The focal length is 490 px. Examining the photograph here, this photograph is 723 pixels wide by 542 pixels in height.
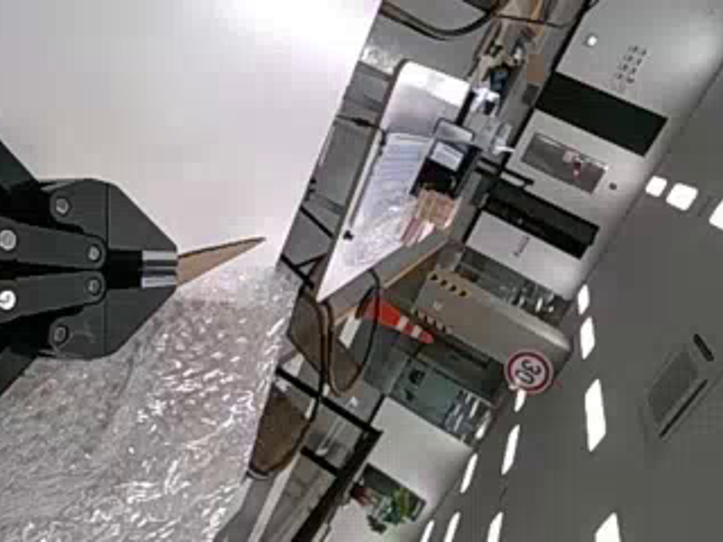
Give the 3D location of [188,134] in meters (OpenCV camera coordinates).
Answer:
(-0.135, -0.107, 0.385)

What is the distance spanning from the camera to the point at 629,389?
4.683m

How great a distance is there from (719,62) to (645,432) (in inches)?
297.71

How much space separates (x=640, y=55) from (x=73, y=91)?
1053.0 centimetres

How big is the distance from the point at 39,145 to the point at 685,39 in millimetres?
10666

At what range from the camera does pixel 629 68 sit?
344.10 inches

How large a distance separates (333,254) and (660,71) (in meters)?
9.844

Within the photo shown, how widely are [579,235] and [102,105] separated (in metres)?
10.500

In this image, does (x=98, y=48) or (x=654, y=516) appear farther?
(x=654, y=516)

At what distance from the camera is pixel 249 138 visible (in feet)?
1.489

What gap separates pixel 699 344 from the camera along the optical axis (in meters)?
3.800

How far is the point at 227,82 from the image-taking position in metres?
0.391

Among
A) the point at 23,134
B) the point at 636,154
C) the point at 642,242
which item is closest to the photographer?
the point at 23,134

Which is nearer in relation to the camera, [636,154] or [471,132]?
[471,132]

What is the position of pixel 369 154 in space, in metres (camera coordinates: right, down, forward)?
(0.018, -0.248, 1.038)

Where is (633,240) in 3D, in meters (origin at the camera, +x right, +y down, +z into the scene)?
(4.439, -0.500, 7.816)

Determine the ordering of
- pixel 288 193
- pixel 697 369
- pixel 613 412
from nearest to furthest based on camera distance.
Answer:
pixel 288 193 → pixel 697 369 → pixel 613 412

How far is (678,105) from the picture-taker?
856.6 cm

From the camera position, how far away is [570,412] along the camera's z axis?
6.101 meters

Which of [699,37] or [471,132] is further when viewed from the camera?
[699,37]

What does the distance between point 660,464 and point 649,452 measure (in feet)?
0.839

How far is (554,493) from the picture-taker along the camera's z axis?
16.740 feet

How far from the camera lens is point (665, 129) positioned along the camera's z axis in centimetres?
872.2
